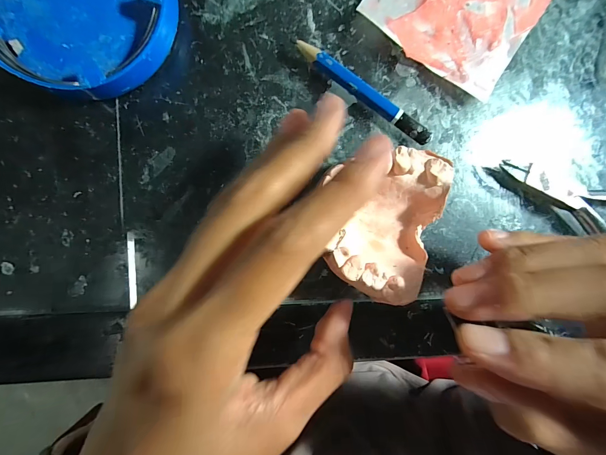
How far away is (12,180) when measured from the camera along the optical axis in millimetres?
132

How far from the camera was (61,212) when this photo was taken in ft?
0.444

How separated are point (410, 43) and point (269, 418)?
0.167m

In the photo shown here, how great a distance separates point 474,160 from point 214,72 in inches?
5.22

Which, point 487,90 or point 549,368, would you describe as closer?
point 549,368

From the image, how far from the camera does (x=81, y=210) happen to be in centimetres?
13.6

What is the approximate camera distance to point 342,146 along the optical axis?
0.467ft

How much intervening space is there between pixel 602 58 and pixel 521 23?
45mm

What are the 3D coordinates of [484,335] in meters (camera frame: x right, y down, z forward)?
(0.053, 0.032, 0.087)

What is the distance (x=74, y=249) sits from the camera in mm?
137

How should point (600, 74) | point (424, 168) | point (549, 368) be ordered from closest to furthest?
1. point (549, 368)
2. point (424, 168)
3. point (600, 74)

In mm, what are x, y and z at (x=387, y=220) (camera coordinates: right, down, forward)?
(40, -3, 140)

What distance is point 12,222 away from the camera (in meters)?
0.132

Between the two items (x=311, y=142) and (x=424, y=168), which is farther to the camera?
(x=424, y=168)

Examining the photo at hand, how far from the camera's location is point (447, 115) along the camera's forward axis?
14.6 cm

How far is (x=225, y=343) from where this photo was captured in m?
0.075

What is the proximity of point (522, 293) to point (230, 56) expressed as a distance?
0.490 feet

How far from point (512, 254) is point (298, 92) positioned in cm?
11.0

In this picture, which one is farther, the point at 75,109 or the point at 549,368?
the point at 75,109

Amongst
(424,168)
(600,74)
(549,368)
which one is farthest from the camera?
(600,74)

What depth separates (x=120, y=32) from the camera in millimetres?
130

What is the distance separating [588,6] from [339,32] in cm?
12.7

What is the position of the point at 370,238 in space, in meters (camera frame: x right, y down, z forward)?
(0.032, 0.005, 0.139)
